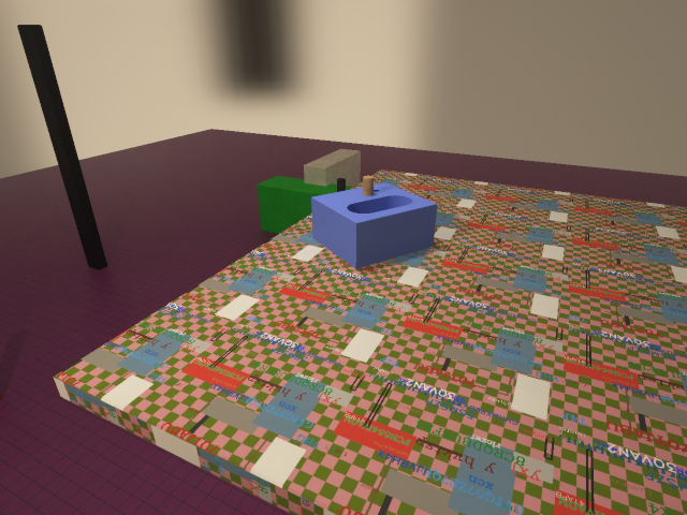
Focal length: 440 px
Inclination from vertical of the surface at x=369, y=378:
90 degrees
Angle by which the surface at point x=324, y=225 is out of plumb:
0 degrees
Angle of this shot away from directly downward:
64 degrees
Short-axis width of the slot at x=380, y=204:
5.0cm
